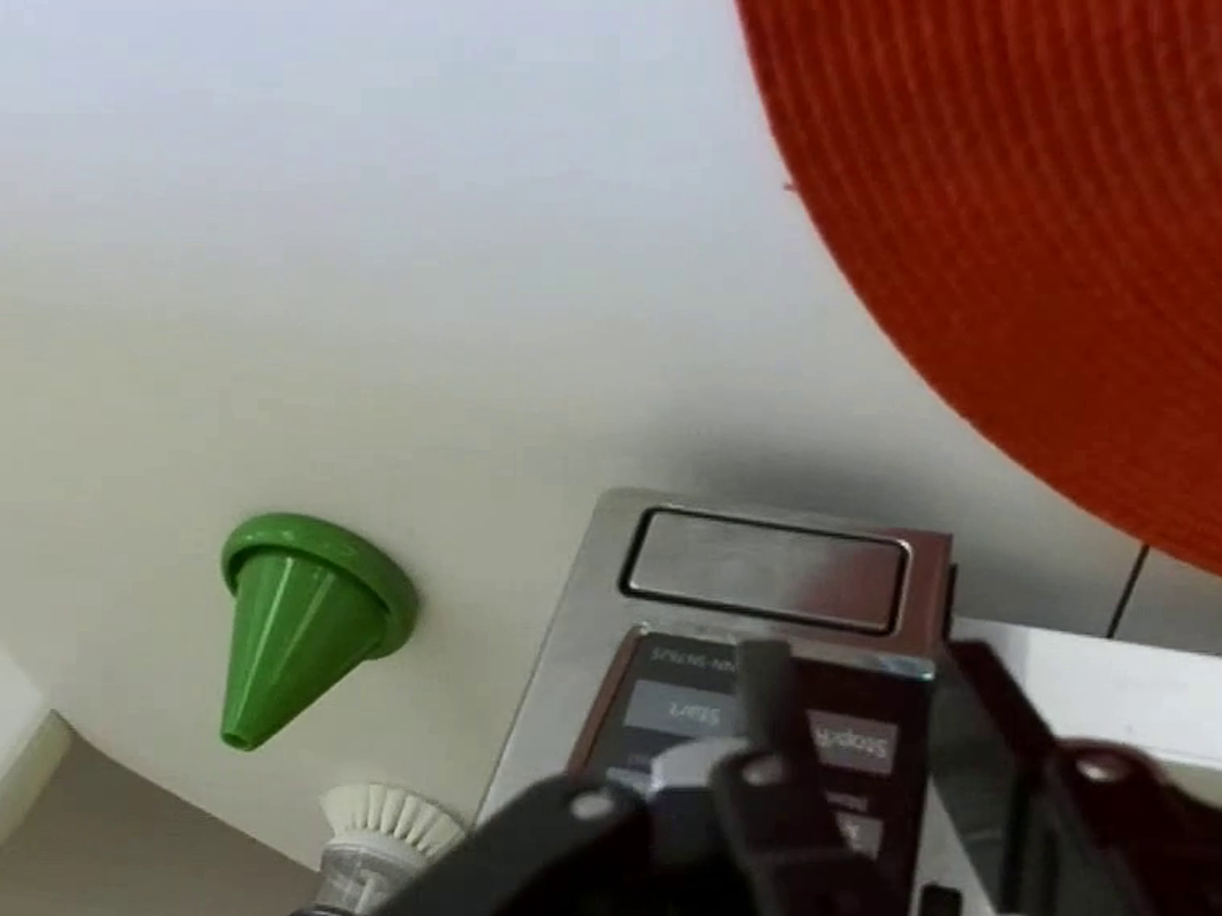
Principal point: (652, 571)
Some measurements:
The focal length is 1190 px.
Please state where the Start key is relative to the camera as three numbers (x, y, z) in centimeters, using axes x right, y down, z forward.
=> (0.6, 3.0, 25.8)
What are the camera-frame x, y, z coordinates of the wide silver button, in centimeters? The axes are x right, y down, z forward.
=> (2.6, -0.1, 28.1)
